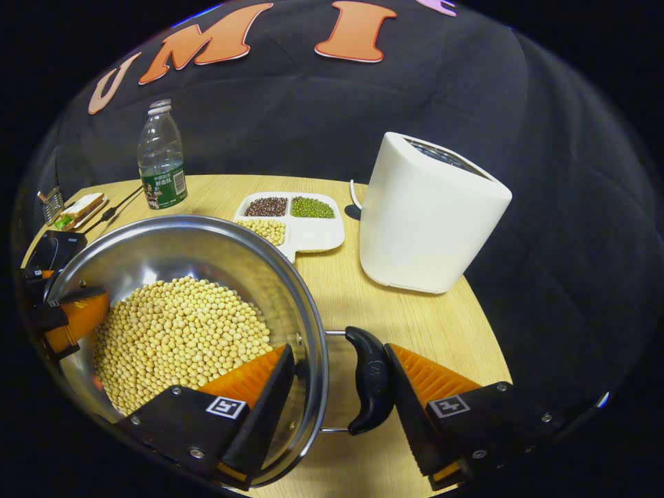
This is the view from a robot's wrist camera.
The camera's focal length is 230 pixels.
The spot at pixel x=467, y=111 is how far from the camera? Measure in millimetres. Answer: 382
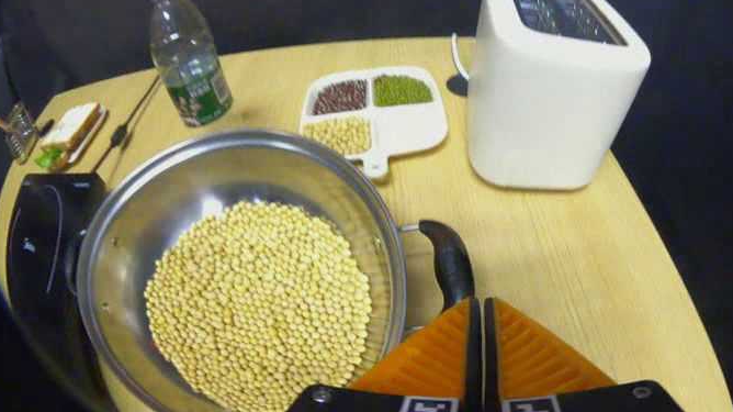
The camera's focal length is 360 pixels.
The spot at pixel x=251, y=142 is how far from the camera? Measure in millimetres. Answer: 269
